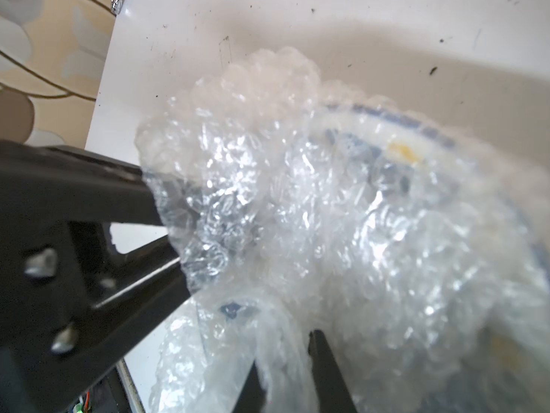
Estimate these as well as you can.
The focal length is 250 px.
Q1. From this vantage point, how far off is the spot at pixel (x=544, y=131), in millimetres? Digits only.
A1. 85

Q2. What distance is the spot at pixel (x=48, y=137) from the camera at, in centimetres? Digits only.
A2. 47.1

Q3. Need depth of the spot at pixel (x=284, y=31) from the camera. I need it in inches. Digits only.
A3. 6.4

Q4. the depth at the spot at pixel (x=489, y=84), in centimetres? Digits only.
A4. 9.5

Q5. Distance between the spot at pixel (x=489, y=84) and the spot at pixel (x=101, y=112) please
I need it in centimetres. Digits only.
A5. 43.4

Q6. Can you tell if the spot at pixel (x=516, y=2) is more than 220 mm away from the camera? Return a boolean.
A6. false

